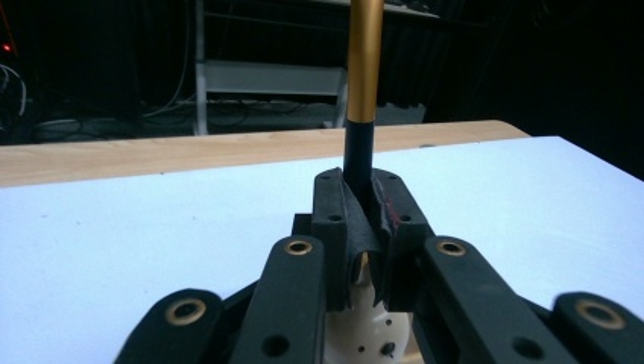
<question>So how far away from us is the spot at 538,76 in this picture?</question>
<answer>Roughly 1.23 m.</answer>
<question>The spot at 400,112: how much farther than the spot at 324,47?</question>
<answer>Roughly 0.82 m.</answer>
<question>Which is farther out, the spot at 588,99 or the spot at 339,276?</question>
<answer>The spot at 588,99.</answer>
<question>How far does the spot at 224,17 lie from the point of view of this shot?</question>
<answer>Roughly 1.38 m.</answer>
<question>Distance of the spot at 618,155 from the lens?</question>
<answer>Roughly 0.98 m.</answer>
